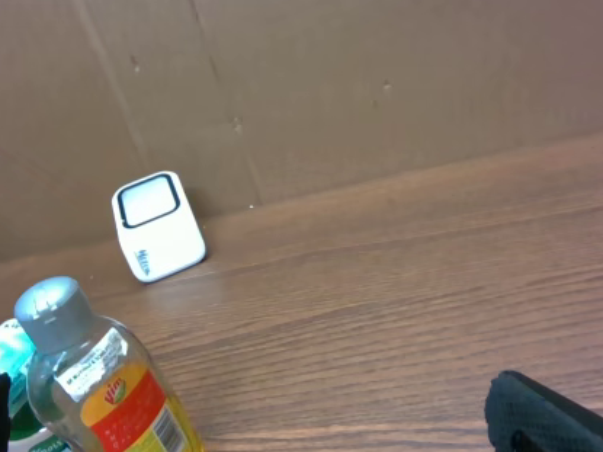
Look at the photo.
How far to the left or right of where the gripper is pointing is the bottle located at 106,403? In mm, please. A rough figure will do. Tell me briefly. Maybe 76 mm left.
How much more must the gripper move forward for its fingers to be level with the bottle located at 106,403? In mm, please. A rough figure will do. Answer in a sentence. It's 98 mm.
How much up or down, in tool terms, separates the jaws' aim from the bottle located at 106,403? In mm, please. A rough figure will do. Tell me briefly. Roughly 104 mm down.
